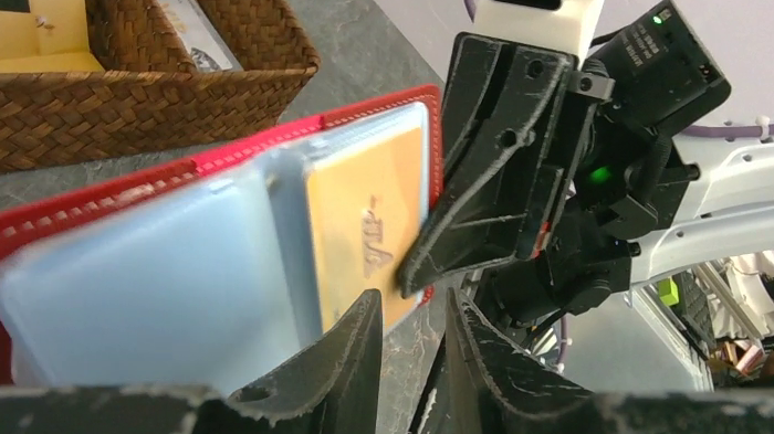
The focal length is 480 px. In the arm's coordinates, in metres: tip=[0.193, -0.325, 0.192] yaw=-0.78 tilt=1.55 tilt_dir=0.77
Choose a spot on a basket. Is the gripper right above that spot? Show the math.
Basket: at (25, 120)
Where the gripper would land: (199, 431)
Gap right in the picture ≈ -0.131 m
Gap up in the picture ≈ 0.105 m
Picture right, in the arm's axes = (cos(yaw), sin(yaw)) = (cos(-0.78), sin(-0.78)) = (0.711, -0.703)
Picture up, in the arm's axes = (-sin(yaw), cos(yaw)) = (0.703, 0.711)
Move = gap right * picture right + gap up * picture up = -0.131 * (0.711, -0.703) + 0.105 * (0.703, 0.711) = (-0.019, 0.167) m
New position = tip + move = (0.193, -0.325) + (-0.019, 0.167) = (0.174, -0.158) m
Distance to move = sqrt((-0.019)^2 + 0.167^2) = 0.168 m
Lined up (within 0.02 m)? 0.168 >= 0.02, so no
